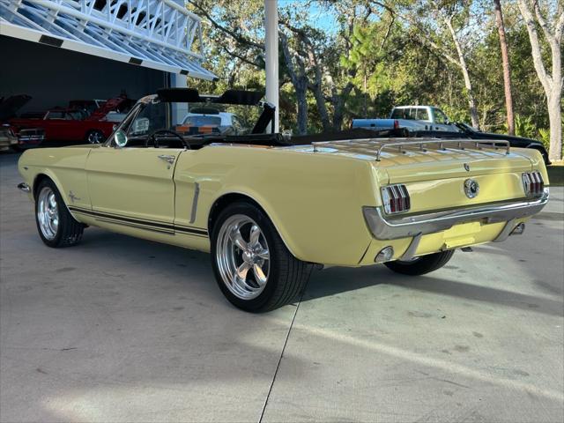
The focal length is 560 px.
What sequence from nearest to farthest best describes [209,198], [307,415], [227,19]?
[307,415]
[209,198]
[227,19]

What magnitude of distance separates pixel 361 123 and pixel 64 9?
9.42 meters

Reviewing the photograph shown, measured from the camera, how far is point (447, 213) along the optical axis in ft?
11.2

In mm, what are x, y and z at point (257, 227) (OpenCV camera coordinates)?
(-164, 110, 3807)

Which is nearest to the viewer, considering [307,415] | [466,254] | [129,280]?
[307,415]

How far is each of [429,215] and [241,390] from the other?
1478 millimetres

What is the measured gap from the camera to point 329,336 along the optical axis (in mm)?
3598

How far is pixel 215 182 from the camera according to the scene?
13.0 feet

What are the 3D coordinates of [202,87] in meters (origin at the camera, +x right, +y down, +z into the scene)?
(-5.68, -8.82, 40.09)

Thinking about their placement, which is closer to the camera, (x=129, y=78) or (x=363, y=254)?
(x=363, y=254)

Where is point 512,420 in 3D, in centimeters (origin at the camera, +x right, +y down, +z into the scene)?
(108, 98, 263)

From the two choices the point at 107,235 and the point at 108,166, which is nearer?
the point at 108,166

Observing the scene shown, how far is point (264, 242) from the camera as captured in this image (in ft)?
12.7

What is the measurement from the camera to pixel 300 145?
13.5ft

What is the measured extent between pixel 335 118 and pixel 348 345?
93.4ft

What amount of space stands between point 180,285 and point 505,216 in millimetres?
2561

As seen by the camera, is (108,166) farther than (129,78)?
No

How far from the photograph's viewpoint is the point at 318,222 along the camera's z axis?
11.0 feet

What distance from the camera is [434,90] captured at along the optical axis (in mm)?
33375

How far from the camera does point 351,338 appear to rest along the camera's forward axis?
3549 millimetres

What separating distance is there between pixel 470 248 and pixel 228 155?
1973 millimetres

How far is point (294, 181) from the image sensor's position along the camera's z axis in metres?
3.42

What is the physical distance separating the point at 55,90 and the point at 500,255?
2746 cm
